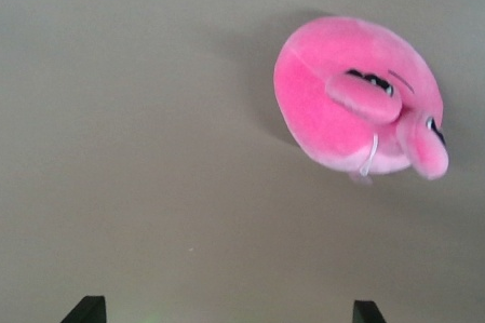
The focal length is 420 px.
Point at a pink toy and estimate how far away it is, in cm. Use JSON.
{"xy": [359, 98], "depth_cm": 32.2}
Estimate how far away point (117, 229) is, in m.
0.601
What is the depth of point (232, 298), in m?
0.630
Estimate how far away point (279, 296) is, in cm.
62.0
